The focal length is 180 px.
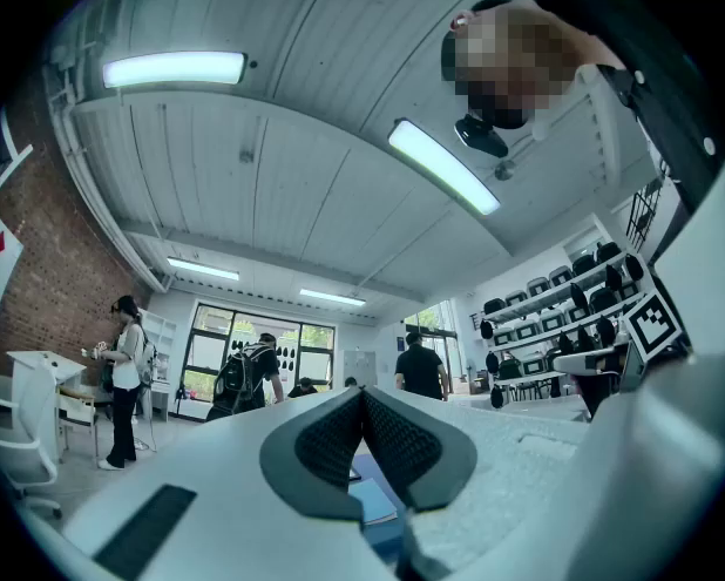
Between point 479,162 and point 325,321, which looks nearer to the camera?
point 479,162

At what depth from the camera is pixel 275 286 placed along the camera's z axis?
3.490 m

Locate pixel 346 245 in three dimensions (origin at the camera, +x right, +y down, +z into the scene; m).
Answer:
(-0.220, -0.621, 2.423)

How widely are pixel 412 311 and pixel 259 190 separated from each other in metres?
3.732

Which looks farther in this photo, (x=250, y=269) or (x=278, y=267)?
(x=250, y=269)

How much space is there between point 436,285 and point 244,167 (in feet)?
11.604

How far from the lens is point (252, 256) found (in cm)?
232.9

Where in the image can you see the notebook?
(372,502)

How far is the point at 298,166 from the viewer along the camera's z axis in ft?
4.645

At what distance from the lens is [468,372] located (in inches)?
237.92

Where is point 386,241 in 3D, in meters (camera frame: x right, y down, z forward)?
(0.322, -0.665, 2.335)

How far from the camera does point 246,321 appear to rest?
12.624 ft

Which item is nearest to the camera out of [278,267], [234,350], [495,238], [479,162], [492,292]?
[479,162]

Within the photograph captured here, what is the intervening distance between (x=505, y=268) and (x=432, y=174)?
79.84 inches

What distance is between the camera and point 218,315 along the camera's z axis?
140.28 inches

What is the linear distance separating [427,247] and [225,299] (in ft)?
14.215

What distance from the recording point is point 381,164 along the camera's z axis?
1.308m

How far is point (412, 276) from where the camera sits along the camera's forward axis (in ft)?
10.296
